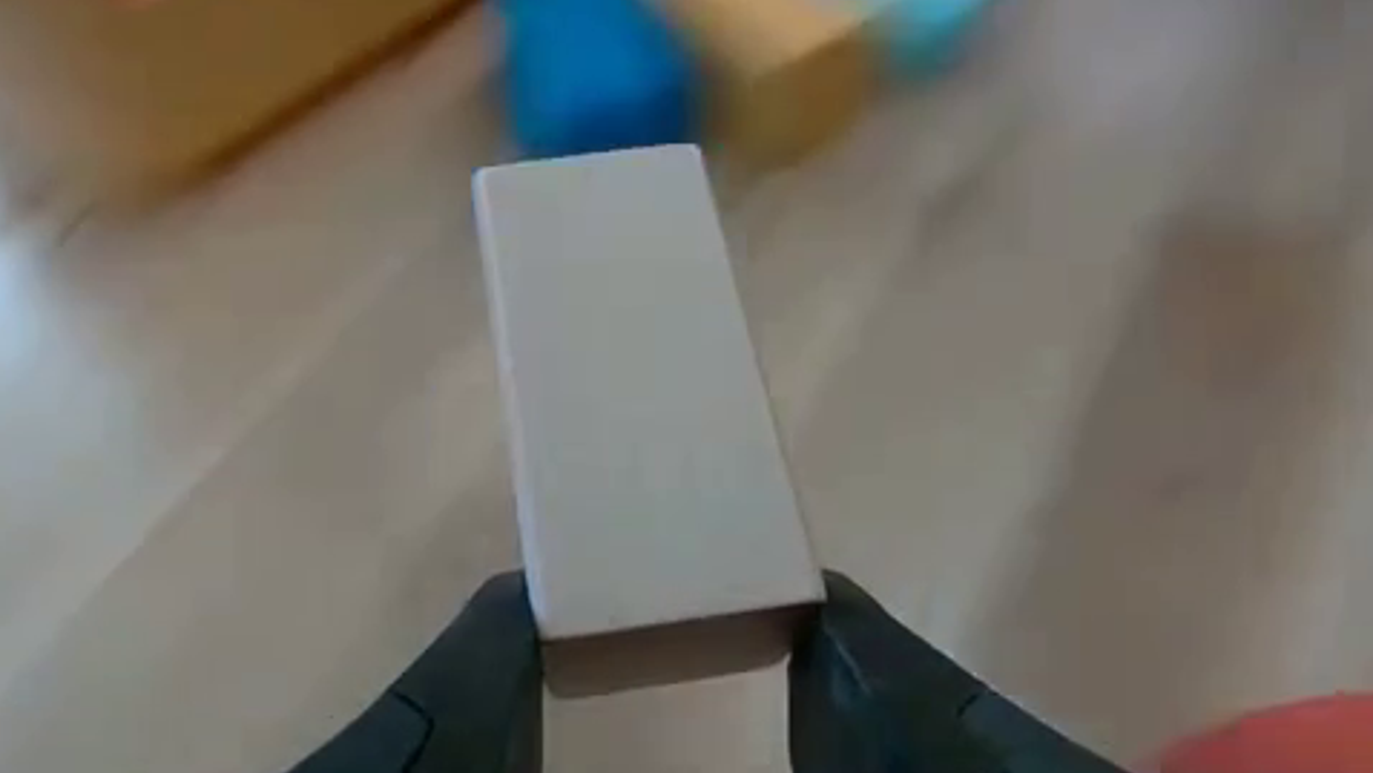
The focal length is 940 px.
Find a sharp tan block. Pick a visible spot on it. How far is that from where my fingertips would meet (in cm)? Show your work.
Where the fingertips would meet: pixel (655, 625), depth ≈ 11.0 cm
Sharp tan block: pixel (633, 395), depth ≈ 10.3 cm
Forward = object depth - fingertip depth = 10.3 - 11.0 = -0.7 cm
Right of the fingertips ≈ -0.3 cm
Down from the fingertips ≈ -2.6 cm
Straight-line distance = √(forward² + right² + down²) = √((-0.7)² + (-0.3)² + (-2.6)²) = 2.7 cm
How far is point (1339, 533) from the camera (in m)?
0.164
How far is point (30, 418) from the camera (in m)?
0.191
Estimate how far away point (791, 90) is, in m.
0.202
